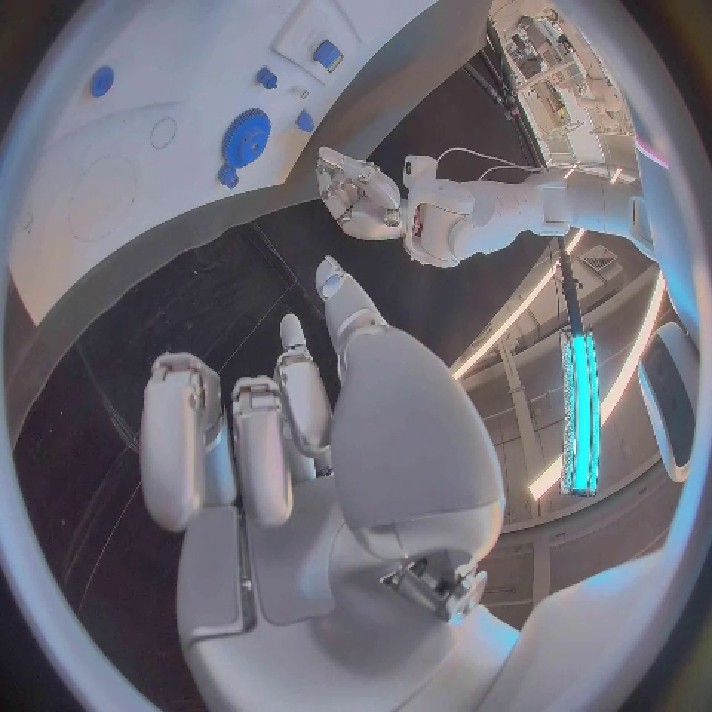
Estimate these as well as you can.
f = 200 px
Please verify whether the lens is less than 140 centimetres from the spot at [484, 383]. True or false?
false

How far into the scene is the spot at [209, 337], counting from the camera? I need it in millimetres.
642 millimetres

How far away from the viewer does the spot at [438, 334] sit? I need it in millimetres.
1241 millimetres

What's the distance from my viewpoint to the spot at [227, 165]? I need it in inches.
6.5 inches

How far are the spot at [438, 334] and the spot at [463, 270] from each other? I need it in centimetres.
37.0 centimetres

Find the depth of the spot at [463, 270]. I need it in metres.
1.028 metres

